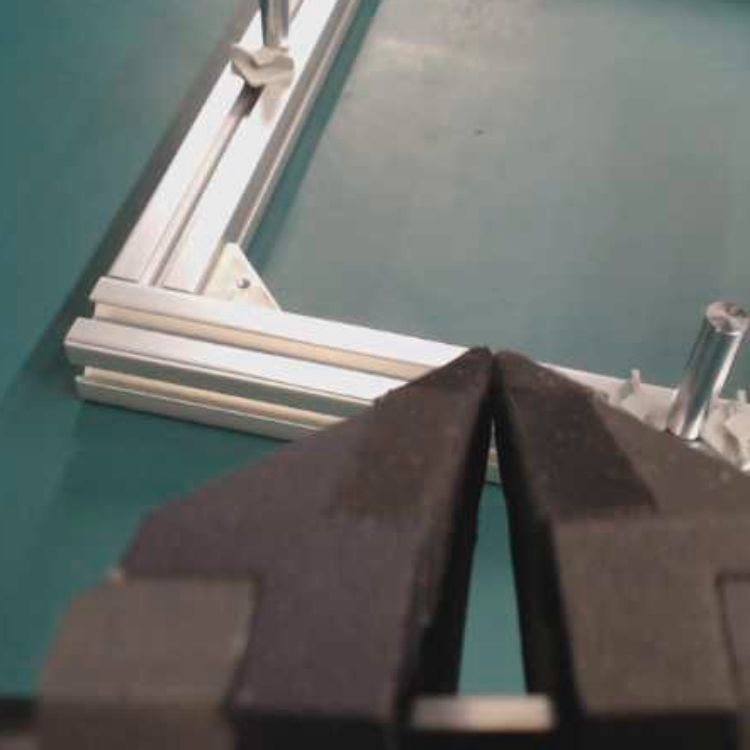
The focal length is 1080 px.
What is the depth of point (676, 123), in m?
0.478
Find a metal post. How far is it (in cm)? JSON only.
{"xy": [725, 324], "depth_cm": 29.7}
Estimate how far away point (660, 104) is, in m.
0.486
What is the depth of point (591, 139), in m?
0.466
